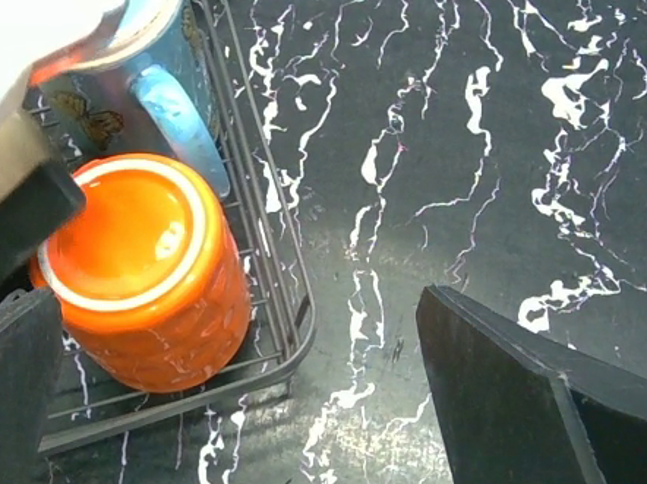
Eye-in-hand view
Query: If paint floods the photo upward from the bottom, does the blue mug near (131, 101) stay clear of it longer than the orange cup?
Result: yes
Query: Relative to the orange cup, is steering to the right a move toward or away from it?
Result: away from
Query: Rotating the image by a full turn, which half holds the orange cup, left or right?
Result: left
